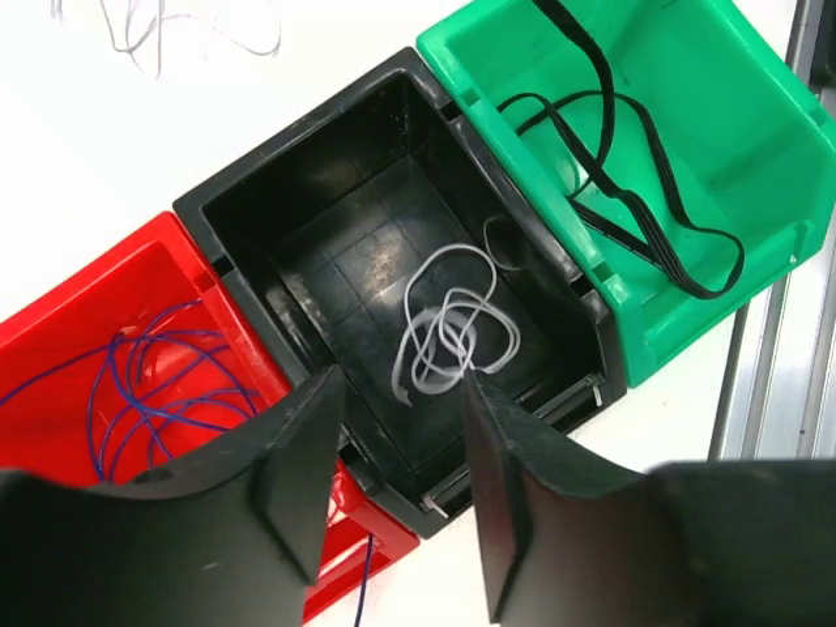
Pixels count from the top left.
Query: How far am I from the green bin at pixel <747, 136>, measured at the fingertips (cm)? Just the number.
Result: 20.7
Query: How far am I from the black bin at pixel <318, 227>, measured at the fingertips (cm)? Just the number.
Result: 15.3
